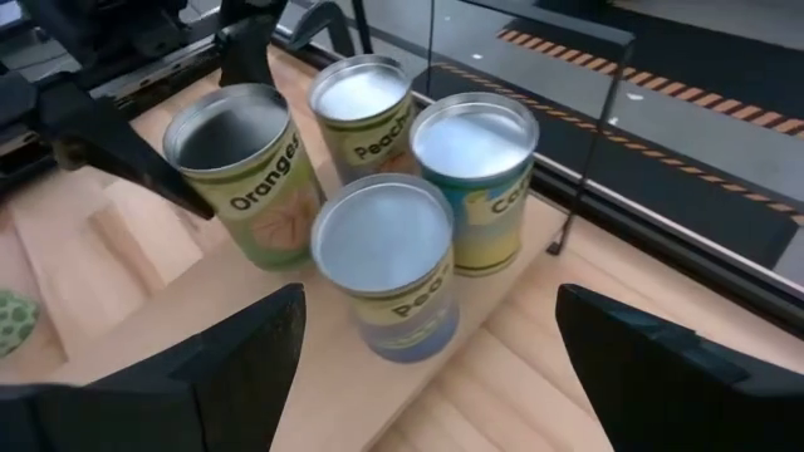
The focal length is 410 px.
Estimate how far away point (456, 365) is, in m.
0.289
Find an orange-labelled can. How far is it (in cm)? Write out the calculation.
Location: (245, 170)
Edges: (213, 210), (300, 139)
Size in the image = √((300 - 213)² + (210 - 139)²) = 112 px
True size ≈ 6.1 cm
Depth = focal length · true size / size in the image = 410 · 6.1 / 112 = 22.3 cm
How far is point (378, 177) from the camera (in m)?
0.215
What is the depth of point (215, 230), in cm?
40.3
